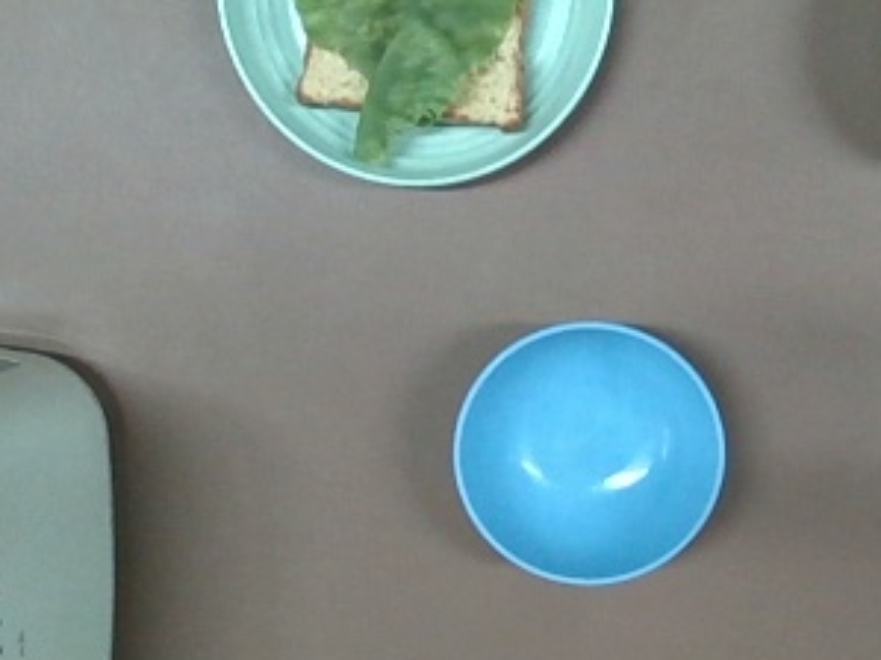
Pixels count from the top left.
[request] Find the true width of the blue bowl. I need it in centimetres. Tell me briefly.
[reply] It measures about 13.9 centimetres.
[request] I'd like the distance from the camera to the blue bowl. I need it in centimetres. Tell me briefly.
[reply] I'd estimate 62.1 centimetres.
